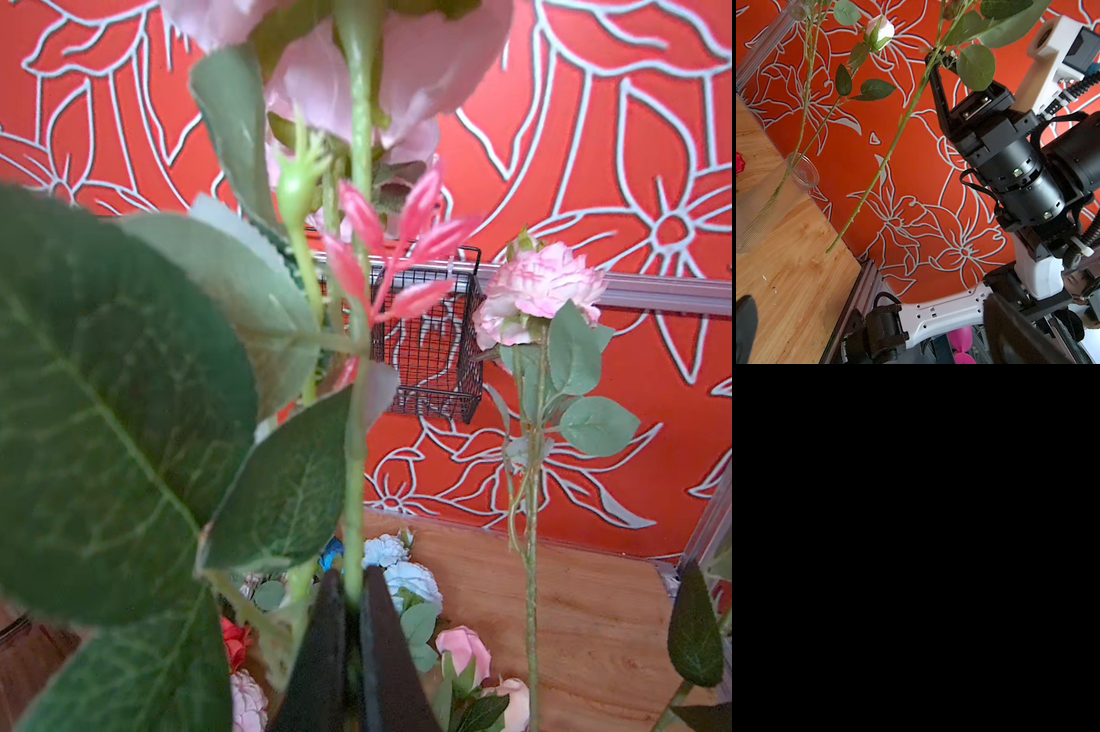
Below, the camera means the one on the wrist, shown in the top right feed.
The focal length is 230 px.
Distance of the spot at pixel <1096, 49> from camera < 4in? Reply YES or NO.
NO
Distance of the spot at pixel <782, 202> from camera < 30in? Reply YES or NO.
YES
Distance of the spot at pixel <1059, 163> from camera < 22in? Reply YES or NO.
YES
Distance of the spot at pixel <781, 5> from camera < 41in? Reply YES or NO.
YES
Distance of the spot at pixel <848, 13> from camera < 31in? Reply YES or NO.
YES
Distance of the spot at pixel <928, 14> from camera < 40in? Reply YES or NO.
YES
